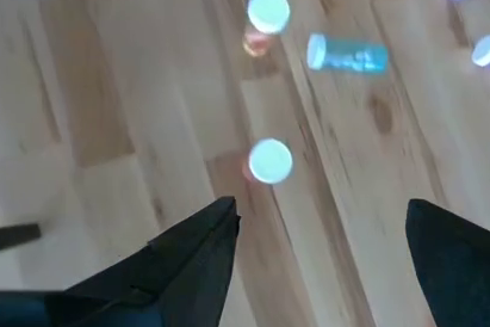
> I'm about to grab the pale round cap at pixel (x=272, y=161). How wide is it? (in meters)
0.029 m or so.
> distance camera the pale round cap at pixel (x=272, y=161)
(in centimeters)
I'd estimate 23.9 cm.
